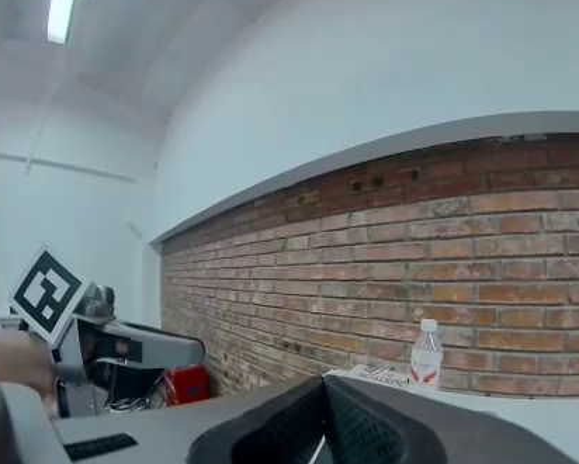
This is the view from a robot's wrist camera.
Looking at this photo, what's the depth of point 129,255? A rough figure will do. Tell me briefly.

In camera coordinates, point 129,255 has a depth of 2.17 m.

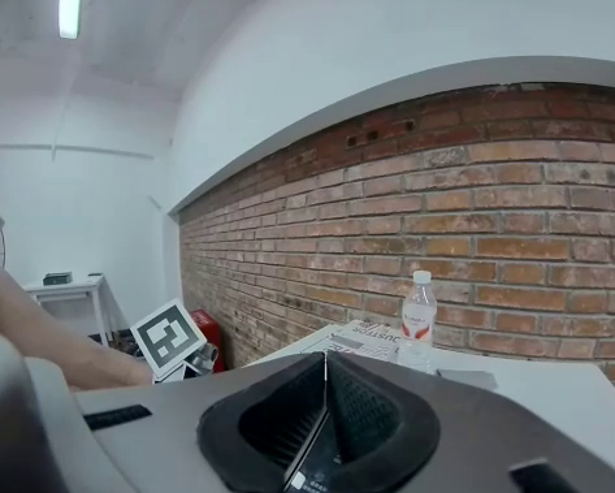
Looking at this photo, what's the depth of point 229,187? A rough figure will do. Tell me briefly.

In camera coordinates, point 229,187 has a depth of 1.22 m.

